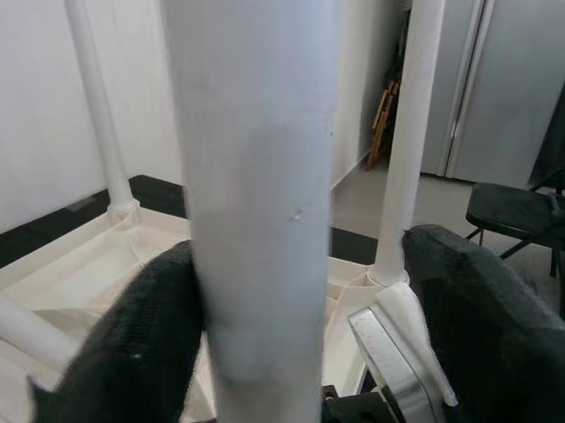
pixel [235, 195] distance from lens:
0.068 m
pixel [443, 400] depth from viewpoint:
0.100 m
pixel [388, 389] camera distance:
0.105 m
